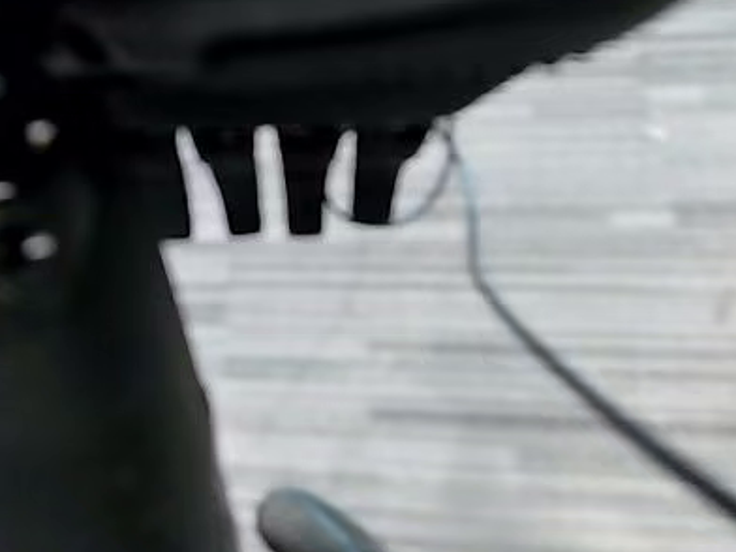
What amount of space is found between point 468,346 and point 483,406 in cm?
5.6

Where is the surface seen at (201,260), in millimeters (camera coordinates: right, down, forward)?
(-176, -16, 576)

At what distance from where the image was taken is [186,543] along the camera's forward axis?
85 millimetres

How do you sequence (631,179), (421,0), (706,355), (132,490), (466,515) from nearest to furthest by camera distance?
(421,0) < (132,490) < (466,515) < (706,355) < (631,179)

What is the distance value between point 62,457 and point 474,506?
20.54 inches

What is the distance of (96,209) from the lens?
6.0 centimetres

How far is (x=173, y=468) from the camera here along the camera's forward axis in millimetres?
76

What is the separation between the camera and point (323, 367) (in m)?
0.55

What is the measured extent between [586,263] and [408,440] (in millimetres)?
253

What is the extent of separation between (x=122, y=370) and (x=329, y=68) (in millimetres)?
43

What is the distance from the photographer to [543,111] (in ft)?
2.12

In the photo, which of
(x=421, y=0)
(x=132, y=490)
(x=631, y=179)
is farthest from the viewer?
(x=631, y=179)

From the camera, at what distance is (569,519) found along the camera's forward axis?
0.54m

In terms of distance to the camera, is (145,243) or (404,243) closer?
(145,243)

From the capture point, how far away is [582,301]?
0.59 metres

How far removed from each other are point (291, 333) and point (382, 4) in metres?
0.52

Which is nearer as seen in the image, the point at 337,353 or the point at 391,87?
the point at 391,87

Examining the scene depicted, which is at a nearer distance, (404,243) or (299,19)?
(299,19)

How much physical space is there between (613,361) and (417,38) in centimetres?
58.0

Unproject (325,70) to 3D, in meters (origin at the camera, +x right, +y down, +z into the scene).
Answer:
(-0.005, -0.022, 0.059)

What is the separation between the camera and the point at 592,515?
1.770ft

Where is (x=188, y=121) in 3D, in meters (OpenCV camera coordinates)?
(-0.022, -0.019, 0.065)

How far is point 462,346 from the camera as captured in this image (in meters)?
0.57
